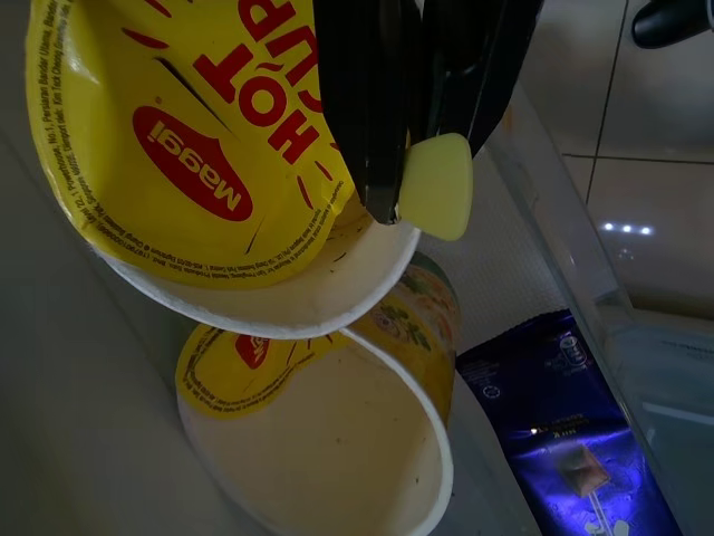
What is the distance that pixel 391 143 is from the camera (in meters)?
0.07

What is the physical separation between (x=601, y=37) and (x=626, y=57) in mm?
50

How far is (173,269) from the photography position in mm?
106

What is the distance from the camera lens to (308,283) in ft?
0.41

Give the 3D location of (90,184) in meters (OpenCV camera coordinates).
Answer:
(-0.056, -0.019, 0.092)

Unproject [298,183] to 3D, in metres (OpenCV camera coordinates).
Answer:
(-0.017, -0.027, 0.129)

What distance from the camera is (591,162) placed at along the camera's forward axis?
755mm

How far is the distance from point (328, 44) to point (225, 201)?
6.4 centimetres

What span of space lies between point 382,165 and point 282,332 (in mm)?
51

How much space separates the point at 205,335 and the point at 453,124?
136mm

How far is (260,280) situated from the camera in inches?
4.89

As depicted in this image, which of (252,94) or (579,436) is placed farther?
(579,436)

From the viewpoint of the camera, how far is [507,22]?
6.3 centimetres

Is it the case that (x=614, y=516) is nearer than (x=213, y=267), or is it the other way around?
(x=213, y=267)

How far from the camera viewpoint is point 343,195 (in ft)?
0.43

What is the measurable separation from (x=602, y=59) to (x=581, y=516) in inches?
29.20

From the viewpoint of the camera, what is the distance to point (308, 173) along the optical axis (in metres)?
0.13

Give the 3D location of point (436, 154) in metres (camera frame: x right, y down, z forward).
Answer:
(0.014, -0.021, 0.077)

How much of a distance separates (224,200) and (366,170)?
54 millimetres

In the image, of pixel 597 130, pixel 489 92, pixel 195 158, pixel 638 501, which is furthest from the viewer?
pixel 597 130

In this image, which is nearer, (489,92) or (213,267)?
(489,92)

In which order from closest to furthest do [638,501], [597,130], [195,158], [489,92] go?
1. [489,92]
2. [195,158]
3. [638,501]
4. [597,130]

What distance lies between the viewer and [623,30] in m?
0.67
